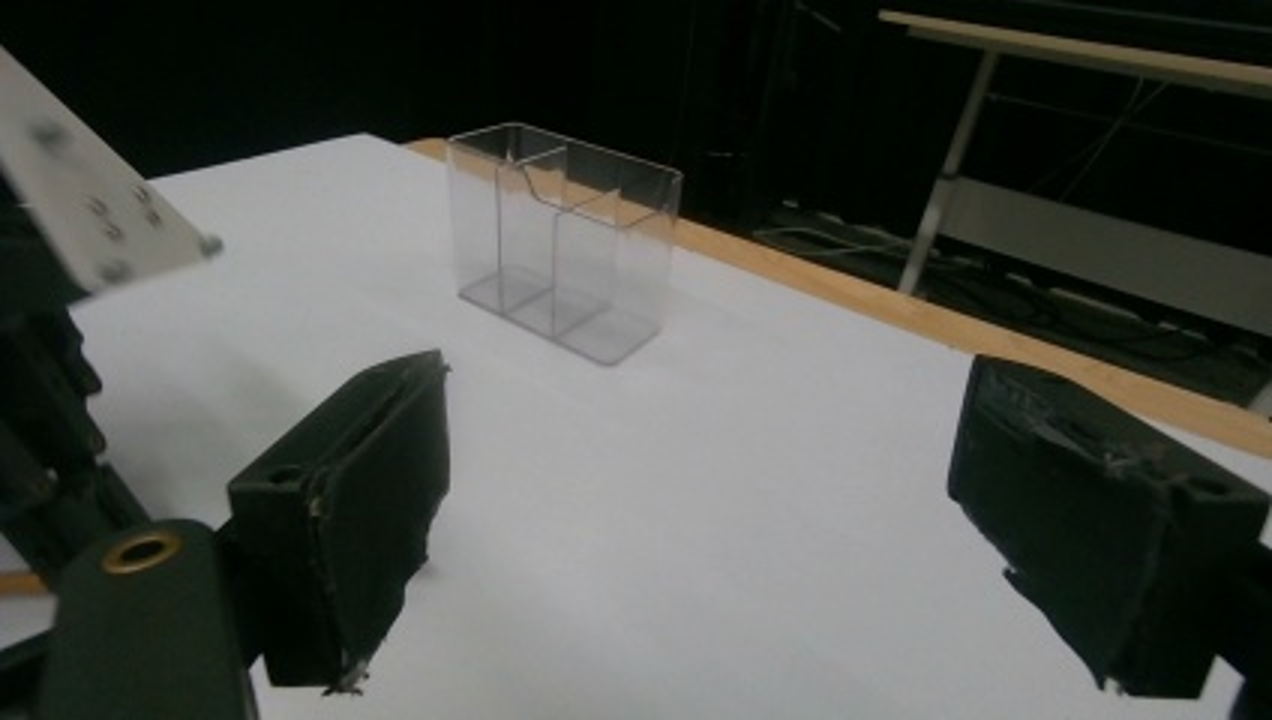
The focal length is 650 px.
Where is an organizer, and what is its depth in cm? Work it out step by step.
Location: (580, 280)
Endpoints: (452, 209), (667, 275)
Size in the image = √((667 − 452)² + (275 − 209)²) = 225 px
True size ≈ 13.4 cm
Distance = focal length × true size / size in the image = 650 × 13.4 / 225 = 38.7 cm
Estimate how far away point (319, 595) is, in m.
0.064
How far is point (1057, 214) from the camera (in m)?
1.481
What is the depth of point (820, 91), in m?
2.105
